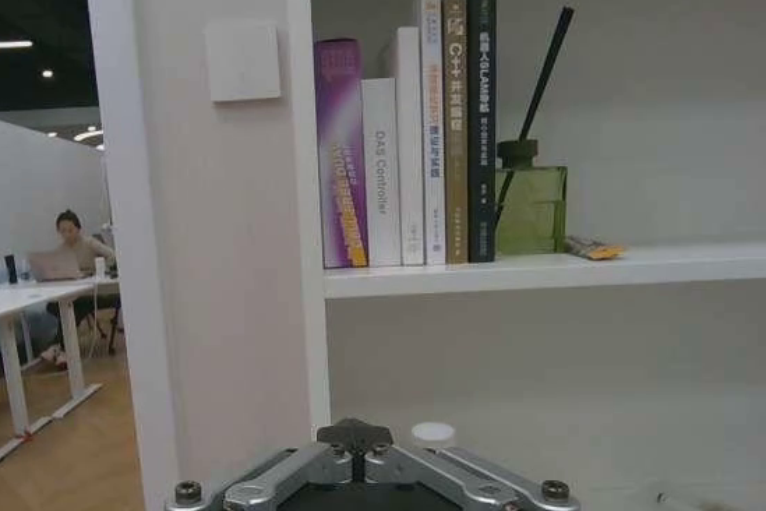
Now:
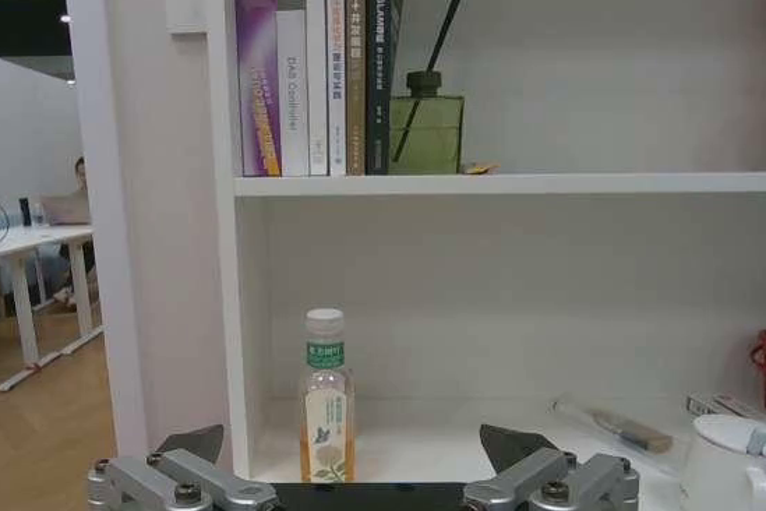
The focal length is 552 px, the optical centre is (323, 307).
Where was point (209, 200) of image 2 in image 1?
[259, 283]
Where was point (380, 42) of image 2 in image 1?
[484, 112]
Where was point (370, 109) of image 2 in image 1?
[473, 188]
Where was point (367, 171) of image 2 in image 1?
[470, 258]
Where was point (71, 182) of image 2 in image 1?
[53, 236]
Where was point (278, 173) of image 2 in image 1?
[365, 263]
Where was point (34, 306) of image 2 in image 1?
[22, 367]
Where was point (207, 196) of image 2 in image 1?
[255, 278]
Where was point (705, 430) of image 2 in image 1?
out of view
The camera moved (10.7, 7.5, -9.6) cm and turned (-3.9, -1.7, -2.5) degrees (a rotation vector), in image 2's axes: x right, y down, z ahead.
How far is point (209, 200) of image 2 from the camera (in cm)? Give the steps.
Same point in image 1: (259, 283)
Lens distortion: small
Corrected for the turn = (259, 283) rotated by (3.9, 1.7, 2.5) degrees = (277, 243)
Shift in x = 277 - 209 = 68 px
Pixels from centre = 277 - 323 = -46 px
Depth = (focal length * move right - pixels from centre * move ahead) / shift = (552 * 10.7 - (-46) * (-9.6)) / 68 = (5906.4 - 441.6) / 68 = 5464.8 / 68 = 80.4 cm
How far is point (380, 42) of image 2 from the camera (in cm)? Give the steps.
Same point in image 1: (484, 112)
Lens distortion: small
Corrected for the turn = (484, 112) rotated by (3.9, 1.7, 2.5) degrees = (516, 74)
Shift in x = 516 - 380 = 136 px
Pixels from centre = 516 - 323 = 193 px
Depth = (focal length * move right - pixels from centre * move ahead) / shift = (552 * 10.7 - 193 * (-9.6)) / 136 = (5906.4 - (-1852.8)) / 136 = 7759.2 / 136 = 57.1 cm
